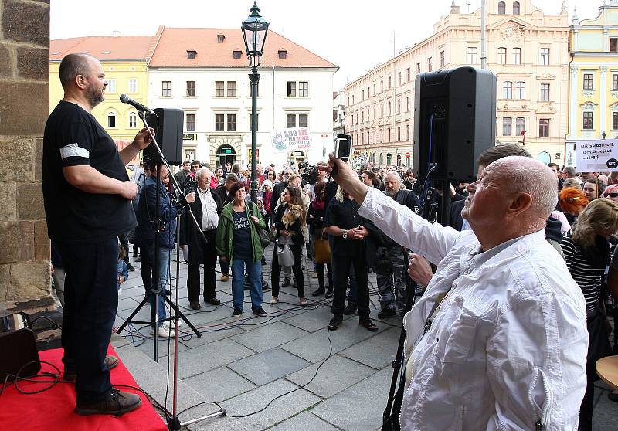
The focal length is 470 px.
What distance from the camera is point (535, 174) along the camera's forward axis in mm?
1498

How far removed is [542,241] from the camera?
4.95ft

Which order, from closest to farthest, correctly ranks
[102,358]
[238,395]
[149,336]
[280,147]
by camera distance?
[102,358]
[238,395]
[149,336]
[280,147]

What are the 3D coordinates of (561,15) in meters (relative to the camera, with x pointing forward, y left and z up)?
(46.50, -25.14, 19.98)

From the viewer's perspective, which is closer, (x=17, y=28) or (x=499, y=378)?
(x=499, y=378)

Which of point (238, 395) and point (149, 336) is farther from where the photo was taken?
point (149, 336)

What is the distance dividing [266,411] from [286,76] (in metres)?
41.4

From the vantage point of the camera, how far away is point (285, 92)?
42.4m

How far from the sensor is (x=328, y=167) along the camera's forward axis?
2461mm

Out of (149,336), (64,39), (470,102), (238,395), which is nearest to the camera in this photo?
(470,102)

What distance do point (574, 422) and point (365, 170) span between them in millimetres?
6197

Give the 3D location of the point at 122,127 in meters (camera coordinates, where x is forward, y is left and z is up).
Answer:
(42.28, 16.90, 8.01)

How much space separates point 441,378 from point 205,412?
208cm

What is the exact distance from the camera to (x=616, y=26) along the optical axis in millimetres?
45594

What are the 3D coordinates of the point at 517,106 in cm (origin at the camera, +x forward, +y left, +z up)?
(4694, -2094, 1100)

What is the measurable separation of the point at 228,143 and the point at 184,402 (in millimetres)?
40746

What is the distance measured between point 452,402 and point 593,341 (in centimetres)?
244

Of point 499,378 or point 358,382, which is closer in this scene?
point 499,378

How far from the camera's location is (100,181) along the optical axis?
2.45 m

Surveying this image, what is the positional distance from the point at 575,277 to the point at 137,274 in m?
7.19

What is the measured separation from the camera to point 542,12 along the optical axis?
47125 millimetres

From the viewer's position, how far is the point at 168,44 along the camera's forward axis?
45.1 meters

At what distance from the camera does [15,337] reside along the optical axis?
293 cm
